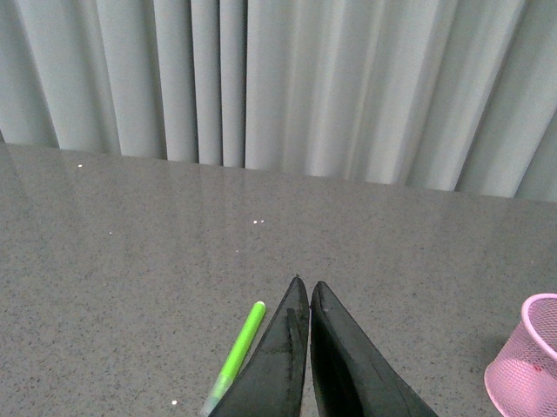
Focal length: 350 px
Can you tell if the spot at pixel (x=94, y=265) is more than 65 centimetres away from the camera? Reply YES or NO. NO
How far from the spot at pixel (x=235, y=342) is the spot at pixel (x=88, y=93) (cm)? Around 62.2 centimetres, point to point.
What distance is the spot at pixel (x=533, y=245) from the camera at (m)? I'd estimate 0.530 metres.
